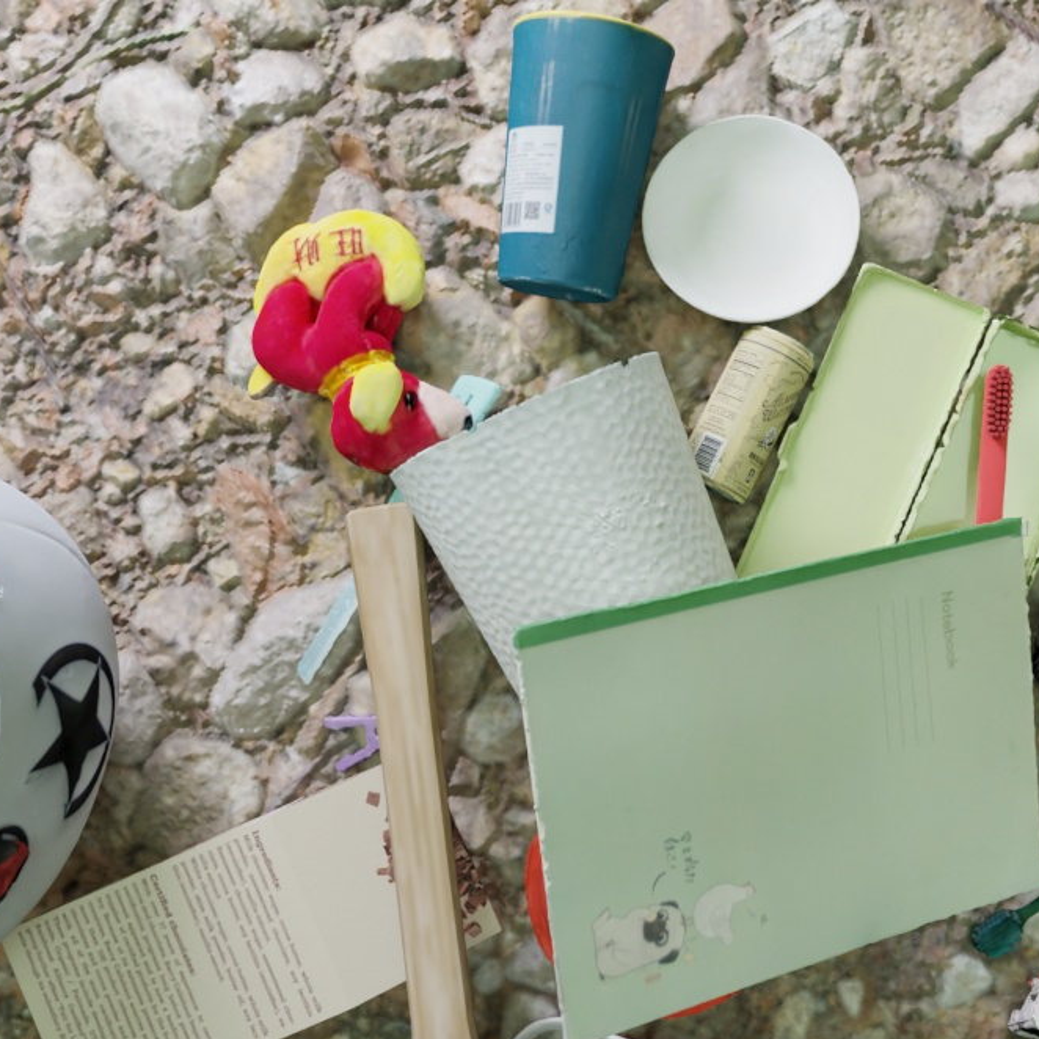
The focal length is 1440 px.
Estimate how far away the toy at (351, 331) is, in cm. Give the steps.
Edge pixels: (366, 209), (367, 470)
Real size ≈ 12.6 cm
Size in pixels = √((367 - 366)² + (470 - 209)²) = 261 px
Distance = focal length · real size / size in pixels = 1440 · 12.6 / 261 = 69.5 cm
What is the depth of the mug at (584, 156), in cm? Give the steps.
Edge pixels: (599, 14), (553, 298)
Real size ≈ 13.7 cm
Size in pixels = √((599 - 553)² + (298 - 14)²) = 288 px
Distance = focal length · real size / size in pixels = 1440 · 13.7 / 288 = 68.5 cm
